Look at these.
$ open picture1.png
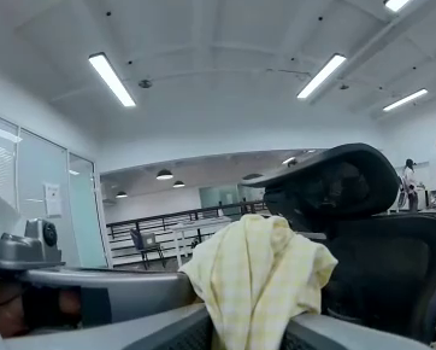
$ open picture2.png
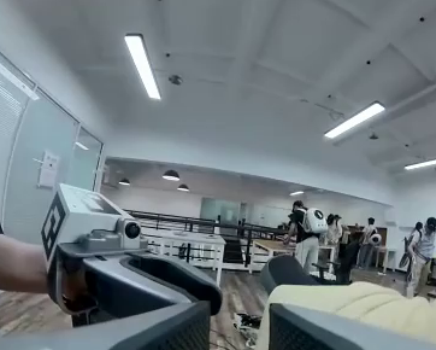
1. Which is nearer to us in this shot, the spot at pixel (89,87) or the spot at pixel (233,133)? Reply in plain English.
The spot at pixel (89,87), I think.
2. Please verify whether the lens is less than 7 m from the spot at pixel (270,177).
yes
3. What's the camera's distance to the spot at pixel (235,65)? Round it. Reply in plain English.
It's about 3.1 m away.
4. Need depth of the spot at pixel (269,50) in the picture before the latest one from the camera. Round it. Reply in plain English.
The depth is 3.1 m.
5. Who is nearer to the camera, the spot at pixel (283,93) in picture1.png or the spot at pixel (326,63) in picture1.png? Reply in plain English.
Should be the spot at pixel (326,63) in picture1.png.
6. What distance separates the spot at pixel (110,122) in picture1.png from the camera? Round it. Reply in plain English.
It's about 4.0 m away.
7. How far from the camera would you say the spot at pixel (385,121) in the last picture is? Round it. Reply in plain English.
Approximately 2.8 m.
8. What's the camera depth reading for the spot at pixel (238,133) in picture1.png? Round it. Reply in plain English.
Around 4.2 m.
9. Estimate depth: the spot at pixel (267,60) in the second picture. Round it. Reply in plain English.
Maybe 2.8 m.
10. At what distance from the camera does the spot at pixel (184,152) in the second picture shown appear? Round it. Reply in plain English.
About 3.9 m from the camera.
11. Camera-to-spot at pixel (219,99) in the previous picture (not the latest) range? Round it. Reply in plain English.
It's roughly 4.3 m from the lens.
